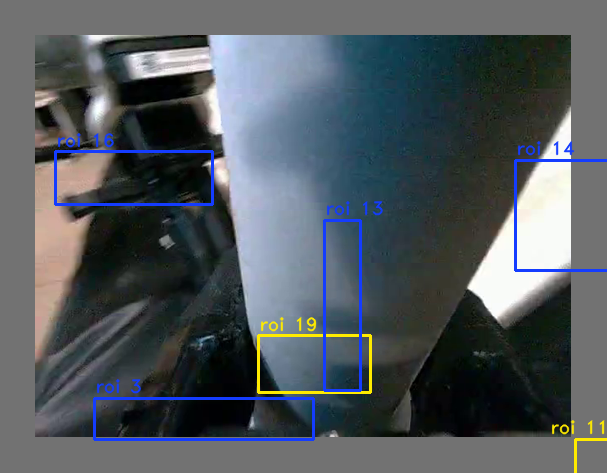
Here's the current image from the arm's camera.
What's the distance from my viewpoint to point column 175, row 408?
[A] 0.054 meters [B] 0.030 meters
A
